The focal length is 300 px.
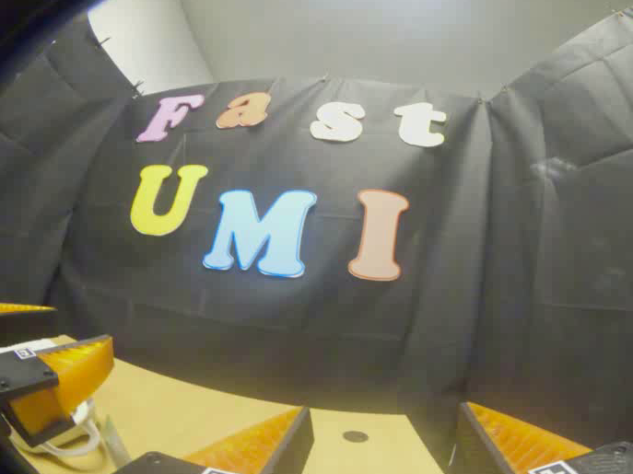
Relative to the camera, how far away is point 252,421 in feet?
1.634

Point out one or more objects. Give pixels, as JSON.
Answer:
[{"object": "tube", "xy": [114, 441]}]

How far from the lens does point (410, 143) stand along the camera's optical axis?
2.984 feet

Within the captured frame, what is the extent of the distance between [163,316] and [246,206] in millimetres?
468

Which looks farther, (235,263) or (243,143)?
(243,143)

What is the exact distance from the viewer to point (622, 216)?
339 mm

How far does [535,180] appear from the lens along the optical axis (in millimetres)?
625

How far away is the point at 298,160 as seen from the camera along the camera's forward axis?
91.9cm

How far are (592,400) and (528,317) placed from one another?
295mm

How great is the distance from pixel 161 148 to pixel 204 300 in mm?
701

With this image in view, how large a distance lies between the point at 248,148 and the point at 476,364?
1.057 metres

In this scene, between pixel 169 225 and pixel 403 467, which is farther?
pixel 169 225

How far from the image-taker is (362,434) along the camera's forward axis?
0.471 m

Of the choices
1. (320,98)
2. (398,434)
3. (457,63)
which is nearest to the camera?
(398,434)

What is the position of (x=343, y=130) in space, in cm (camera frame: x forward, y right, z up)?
(94.5, 7.2, 41.8)

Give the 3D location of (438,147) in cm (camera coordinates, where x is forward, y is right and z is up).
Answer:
(90.5, 39.6, 36.3)

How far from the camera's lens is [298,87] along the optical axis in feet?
3.401

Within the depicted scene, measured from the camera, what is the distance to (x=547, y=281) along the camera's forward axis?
0.511 m
